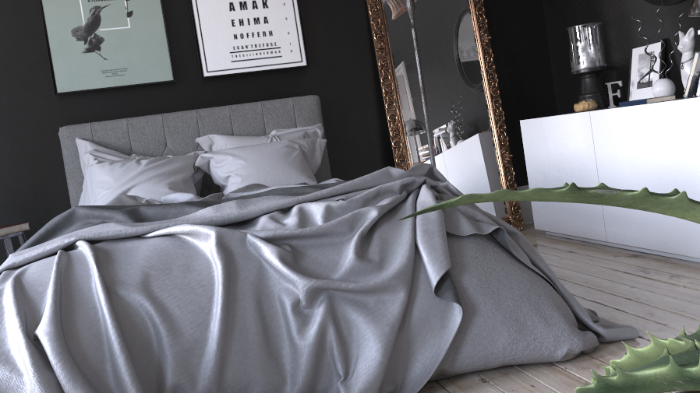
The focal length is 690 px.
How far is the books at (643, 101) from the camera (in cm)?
399.9
